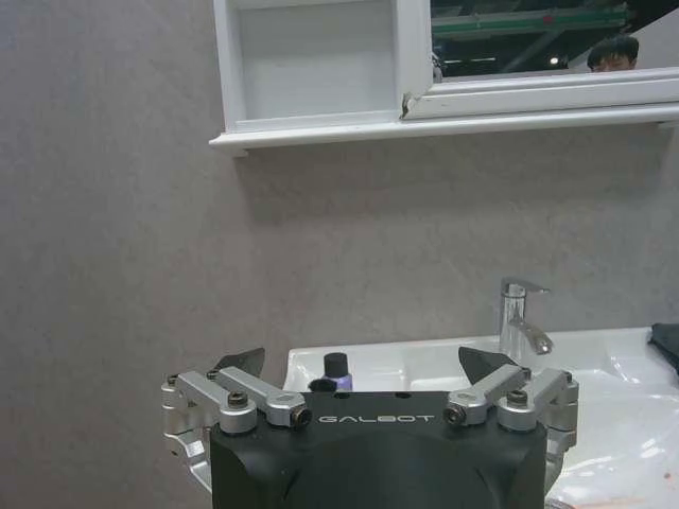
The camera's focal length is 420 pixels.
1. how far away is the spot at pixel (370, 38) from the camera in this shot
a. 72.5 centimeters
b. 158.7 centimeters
a
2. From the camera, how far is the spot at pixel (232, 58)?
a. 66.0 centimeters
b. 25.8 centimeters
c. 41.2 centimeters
a
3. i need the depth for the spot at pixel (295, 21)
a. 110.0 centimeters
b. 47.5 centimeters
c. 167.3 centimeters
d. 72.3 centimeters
d
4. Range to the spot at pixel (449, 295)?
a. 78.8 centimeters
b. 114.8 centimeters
a
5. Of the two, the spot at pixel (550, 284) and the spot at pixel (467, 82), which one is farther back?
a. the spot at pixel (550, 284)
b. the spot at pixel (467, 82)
a
